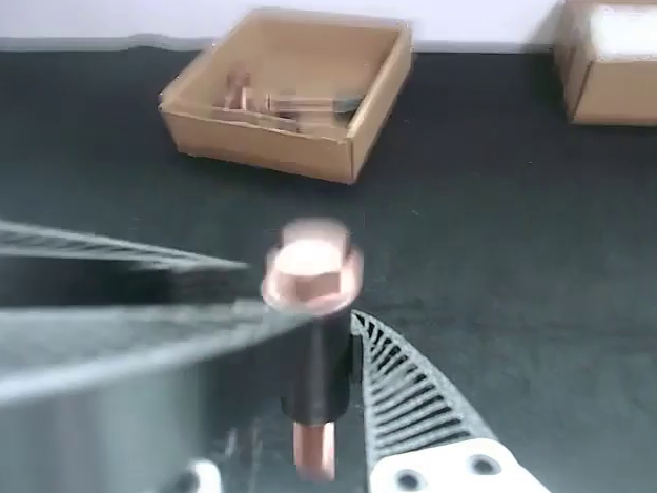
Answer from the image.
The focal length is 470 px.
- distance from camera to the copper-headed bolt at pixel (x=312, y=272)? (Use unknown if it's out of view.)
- 3.8 inches
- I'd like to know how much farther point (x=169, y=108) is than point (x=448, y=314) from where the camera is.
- 3.8 inches
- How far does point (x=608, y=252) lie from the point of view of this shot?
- 11.0 inches
